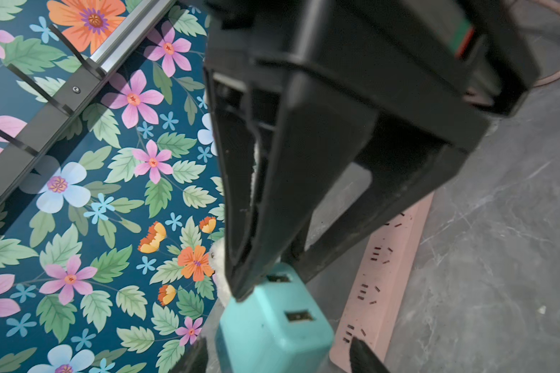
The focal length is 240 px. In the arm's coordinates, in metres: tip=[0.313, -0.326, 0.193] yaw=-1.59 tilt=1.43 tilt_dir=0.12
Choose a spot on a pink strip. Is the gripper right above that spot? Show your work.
Pink strip: pixel (381, 268)
Where the gripper would land: (283, 351)
Offset right in the image ≈ 0.006 m
Offset up in the image ≈ 0.124 m
Image right, in the arm's axes = (cos(yaw), sin(yaw)) = (cos(-1.59), sin(-1.59)) = (-0.019, -1.000)
Image up, in the arm's axes = (-sin(yaw), cos(yaw)) = (1.000, -0.019)
Move = offset right · image right + offset up · image up = 0.006 · (-0.019, -1.000) + 0.124 · (1.000, -0.019) = (0.124, -0.008) m
Target = tip + move = (0.313, -0.326) + (0.124, -0.008) = (0.437, -0.334) m
Length of the move = √(0.124² + (-0.008)²) = 0.124 m
Lined up (within 0.02 m)? 0.124 ≥ 0.02, so no
